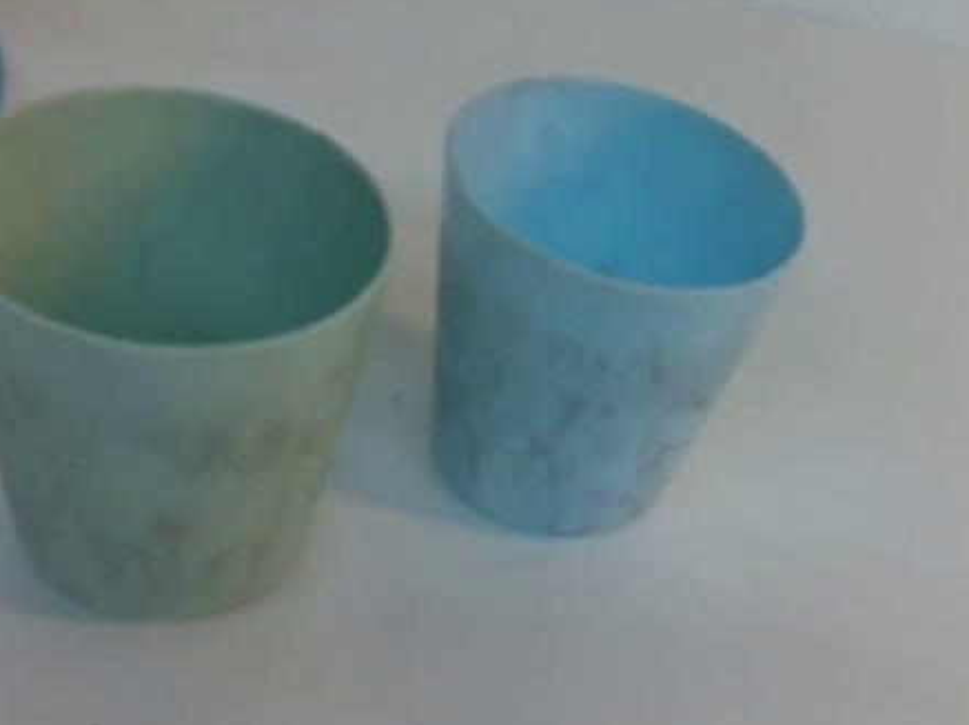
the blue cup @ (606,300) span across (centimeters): 7.0
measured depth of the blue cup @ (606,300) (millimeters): 258
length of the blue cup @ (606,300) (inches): 4.2
